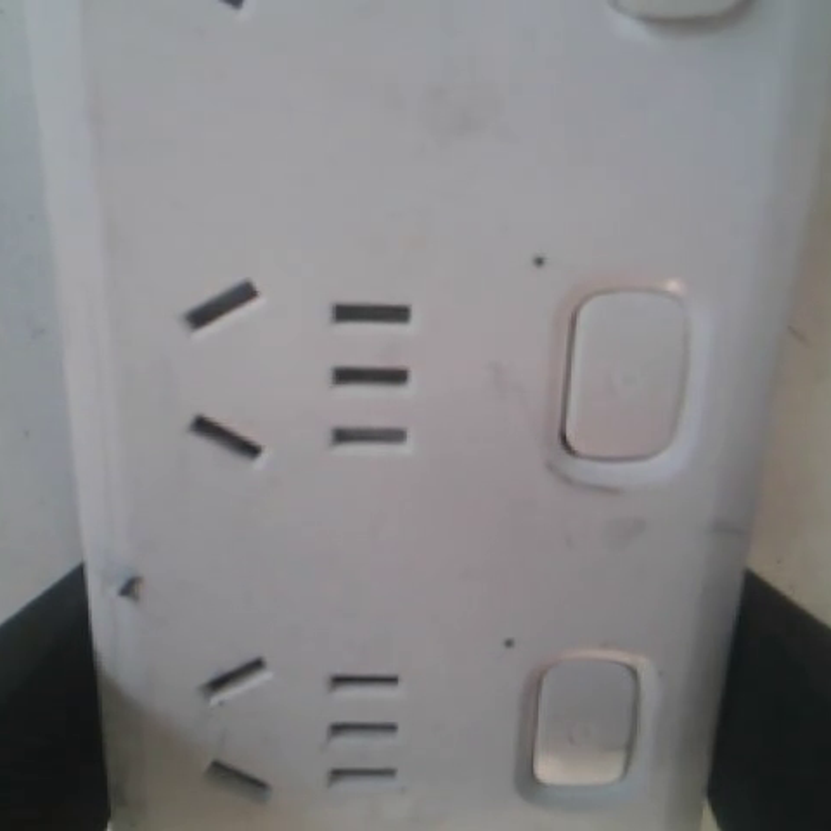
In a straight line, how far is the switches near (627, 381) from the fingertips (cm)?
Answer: It measures 5.6 cm.
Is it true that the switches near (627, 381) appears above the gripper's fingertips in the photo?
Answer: Yes.
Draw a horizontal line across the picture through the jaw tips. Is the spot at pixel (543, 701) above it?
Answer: No.
